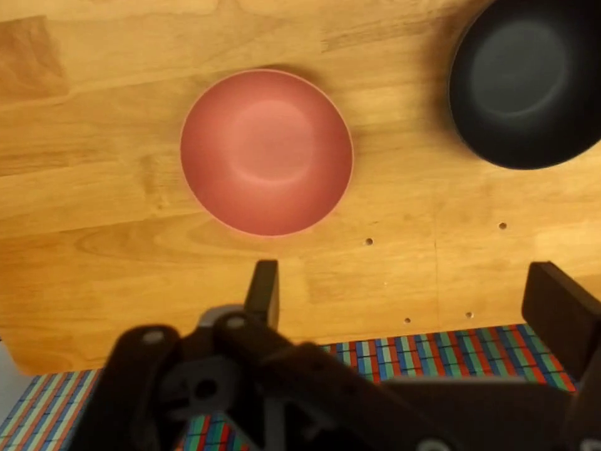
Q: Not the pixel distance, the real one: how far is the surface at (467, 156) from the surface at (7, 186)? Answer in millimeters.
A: The estimated distance from the surface at (7, 186) to the surface at (467, 156) is 532 mm.
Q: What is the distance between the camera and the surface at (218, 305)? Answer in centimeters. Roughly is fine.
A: Seen from the camera, the surface at (218, 305) lies at a depth of 61 cm.
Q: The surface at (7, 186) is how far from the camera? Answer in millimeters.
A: In camera coordinates, the surface at (7, 186) has a depth of 549 mm.
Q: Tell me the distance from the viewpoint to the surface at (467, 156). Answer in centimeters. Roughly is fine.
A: The surface at (467, 156) is at a depth of 51 cm.
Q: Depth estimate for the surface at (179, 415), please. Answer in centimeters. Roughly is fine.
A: The camera is separated from the surface at (179, 415) by 11 cm.
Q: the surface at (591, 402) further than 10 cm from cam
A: no
